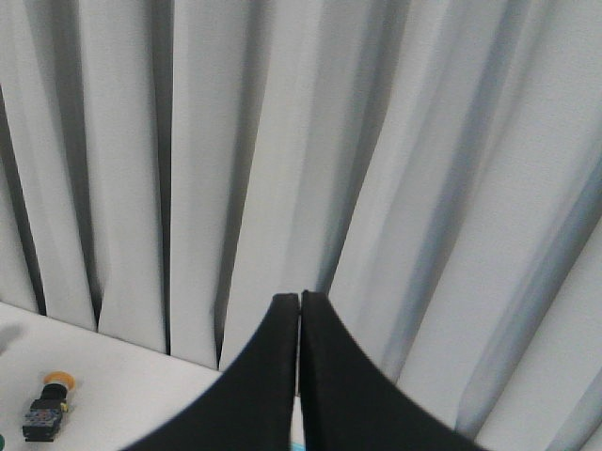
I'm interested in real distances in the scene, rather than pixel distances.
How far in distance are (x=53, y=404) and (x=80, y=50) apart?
42.9 cm

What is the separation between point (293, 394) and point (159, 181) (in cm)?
53.4

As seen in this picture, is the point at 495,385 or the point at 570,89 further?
the point at 495,385

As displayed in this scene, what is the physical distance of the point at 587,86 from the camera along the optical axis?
38.4 cm

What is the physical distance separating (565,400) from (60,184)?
0.658 metres

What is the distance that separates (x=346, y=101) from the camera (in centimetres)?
46.0

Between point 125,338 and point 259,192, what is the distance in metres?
0.368

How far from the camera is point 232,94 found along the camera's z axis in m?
0.492

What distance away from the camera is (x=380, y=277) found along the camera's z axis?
54.1 centimetres

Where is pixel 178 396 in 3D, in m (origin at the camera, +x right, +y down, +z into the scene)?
(-0.167, 0.254, 0.652)

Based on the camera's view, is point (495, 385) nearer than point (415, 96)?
No

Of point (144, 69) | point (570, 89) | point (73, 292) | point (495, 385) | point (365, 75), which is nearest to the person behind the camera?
point (570, 89)

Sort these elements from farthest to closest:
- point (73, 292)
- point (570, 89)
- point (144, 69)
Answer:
point (73, 292) > point (144, 69) > point (570, 89)

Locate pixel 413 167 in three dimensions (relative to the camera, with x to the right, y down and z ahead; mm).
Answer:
(116, -47, 468)

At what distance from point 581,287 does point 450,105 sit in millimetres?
232

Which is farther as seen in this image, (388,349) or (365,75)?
(388,349)

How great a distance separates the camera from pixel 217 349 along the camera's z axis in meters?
0.691

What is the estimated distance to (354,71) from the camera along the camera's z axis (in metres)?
0.447

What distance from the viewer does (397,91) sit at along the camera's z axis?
430mm

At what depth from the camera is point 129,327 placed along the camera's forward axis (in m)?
0.704

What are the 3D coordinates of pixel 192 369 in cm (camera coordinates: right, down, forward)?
(-15.8, 23.2, 69.5)

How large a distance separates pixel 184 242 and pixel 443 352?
34.0 cm

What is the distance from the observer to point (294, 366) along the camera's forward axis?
8.7 cm
